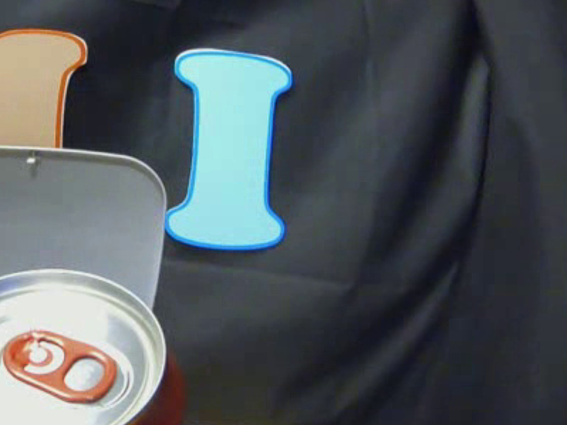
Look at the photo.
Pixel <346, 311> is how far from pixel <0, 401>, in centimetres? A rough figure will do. 61
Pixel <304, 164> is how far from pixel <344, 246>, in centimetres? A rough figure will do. 14
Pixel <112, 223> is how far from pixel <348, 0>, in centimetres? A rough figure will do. 57
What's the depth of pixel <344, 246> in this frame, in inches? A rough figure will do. 25
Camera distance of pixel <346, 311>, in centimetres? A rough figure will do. 65
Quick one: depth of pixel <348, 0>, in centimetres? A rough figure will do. 64
